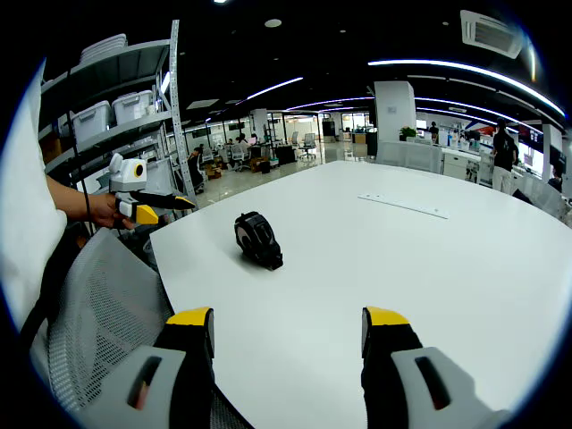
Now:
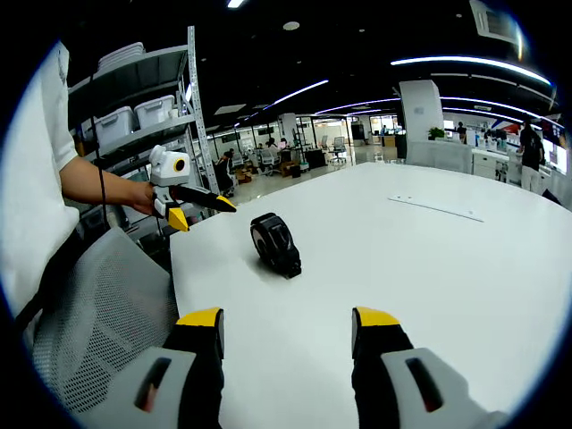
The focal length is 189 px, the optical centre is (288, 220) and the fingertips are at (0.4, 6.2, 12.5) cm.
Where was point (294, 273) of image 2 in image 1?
[277, 265]
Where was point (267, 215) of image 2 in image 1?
[250, 214]
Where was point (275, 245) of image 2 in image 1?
[260, 241]
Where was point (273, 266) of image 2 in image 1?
[258, 260]
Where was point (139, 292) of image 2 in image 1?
[132, 291]
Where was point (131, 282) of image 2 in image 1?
[122, 283]
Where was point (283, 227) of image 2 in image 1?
[266, 224]
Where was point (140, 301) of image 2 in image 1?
[134, 300]
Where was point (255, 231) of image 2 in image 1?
[239, 229]
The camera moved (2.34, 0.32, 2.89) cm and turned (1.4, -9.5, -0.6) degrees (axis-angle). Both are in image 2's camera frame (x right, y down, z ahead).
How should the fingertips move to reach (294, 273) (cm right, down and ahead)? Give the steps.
Match in image 1: (277, 265)
Lens distortion: small
With the camera's turn undone = (277, 265) rotated by (-1.4, 9.5, 0.6) degrees = (308, 270)
Shift in x = 308 − 294 = 14 px
Pixels from centre = 308 − 288 = 20 px
Depth = (focal length × move right − pixels from centre × move ahead) / shift = (189 × 2.34 − 20 × 2.89) / 14 = (442.26 − 57.8) / 14 = 384.46 / 14 = 27.5 cm
Right of the camera = (x − centre x) × depth / focal length = (294 − 288) × 27.5 / 189 = 0.9 cm
Down from the camera = (y − centre y) × depth / focal length = (273 − 220) × 27.5 / 189 = 7.7 cm
Offset = (right, down, depth) − fingertips = (0.9, 7.7, 27.5) − (0.4, 6.2, 12.5) = (0.5, 1.5, 15.0) cm
Between the fingers? no
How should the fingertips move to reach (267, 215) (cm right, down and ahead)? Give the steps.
Match in image 1: (250, 214)
Lens distortion: too large to triangulate
Depth ≈ 31.2 cm
Right of the camera = (x − centre x) × depth / focal length = (267 − 288) × 31.2 / 189 = -3.5 cm
Down from the camera = (y − centre y) × depth / focal length = (215 − 220) × 31.2 / 189 = -0.8 cm
Offset = (right, down, depth) − fingertips = (-3.5, -0.8, 31.2) − (0.4, 6.2, 12.5) = (-3.9, -7.0, 18.7) cm
Between the fingers? no
